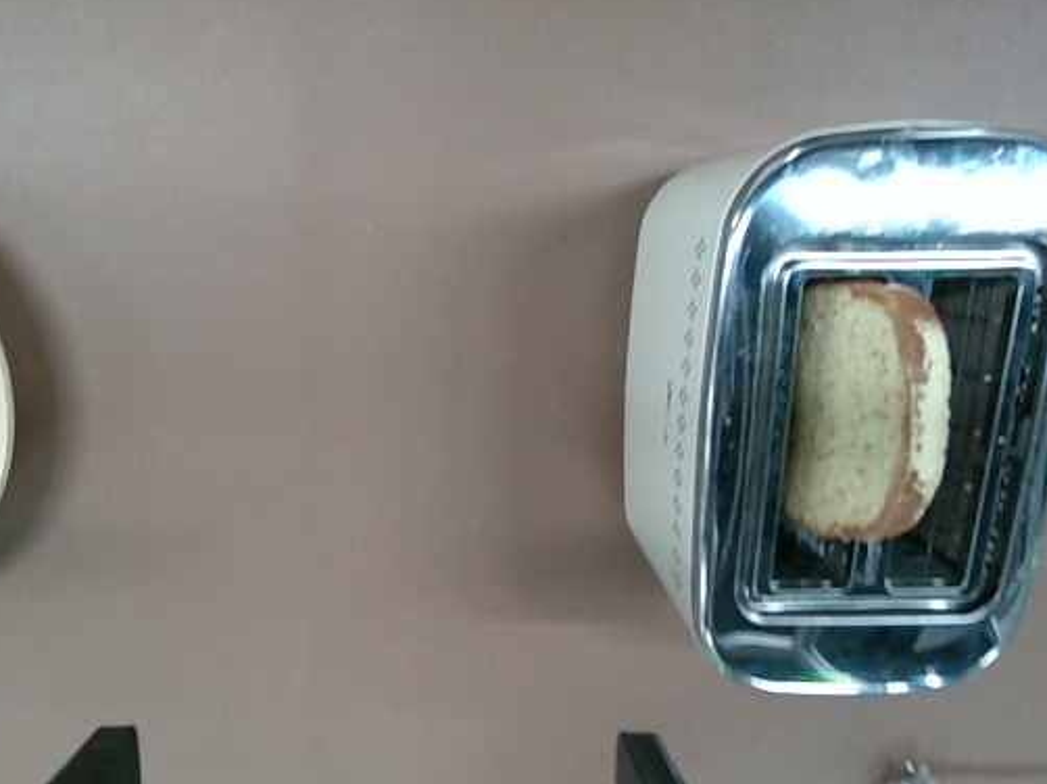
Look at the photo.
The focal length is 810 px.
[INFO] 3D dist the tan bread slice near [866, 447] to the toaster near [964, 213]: 99 millimetres
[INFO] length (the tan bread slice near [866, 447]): 103 millimetres
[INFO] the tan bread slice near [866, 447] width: 61 millimetres
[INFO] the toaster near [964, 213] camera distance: 313 millimetres
